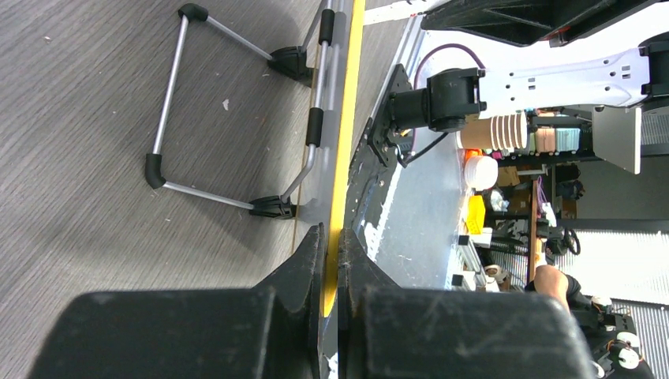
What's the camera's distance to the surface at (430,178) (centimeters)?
74.7 cm

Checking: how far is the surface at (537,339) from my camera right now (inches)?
1.2 in

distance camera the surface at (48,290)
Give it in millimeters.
201 mm

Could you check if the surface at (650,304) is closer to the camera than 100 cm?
no

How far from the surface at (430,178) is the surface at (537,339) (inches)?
29.3 in

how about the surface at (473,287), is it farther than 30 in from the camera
yes

